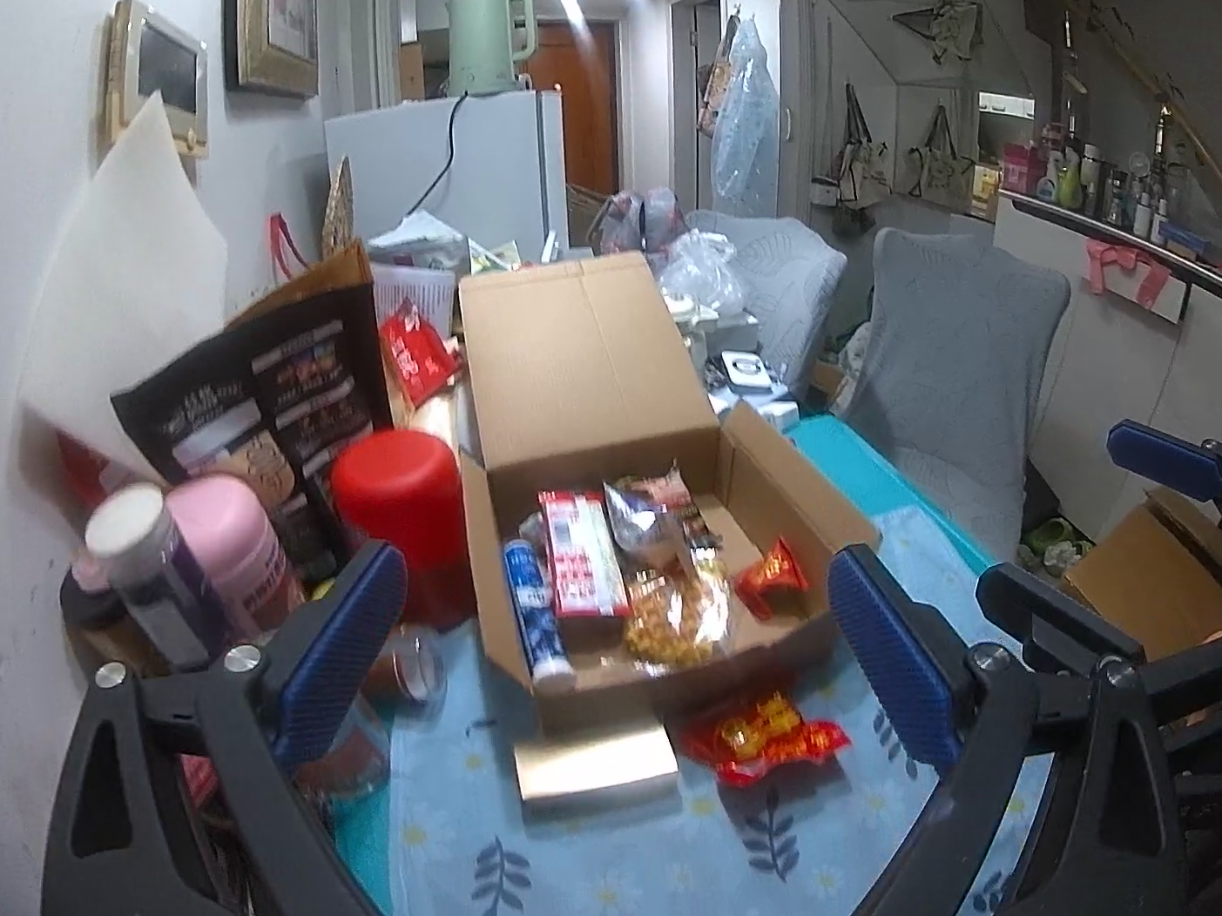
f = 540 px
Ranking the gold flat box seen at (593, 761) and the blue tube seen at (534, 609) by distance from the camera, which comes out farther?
blue tube
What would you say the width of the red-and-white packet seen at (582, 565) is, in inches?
2.1
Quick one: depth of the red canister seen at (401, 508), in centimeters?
35.0
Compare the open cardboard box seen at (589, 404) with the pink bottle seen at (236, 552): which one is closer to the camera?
pink bottle
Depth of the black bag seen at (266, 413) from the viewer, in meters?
0.371
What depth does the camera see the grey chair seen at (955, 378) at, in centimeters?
91.9
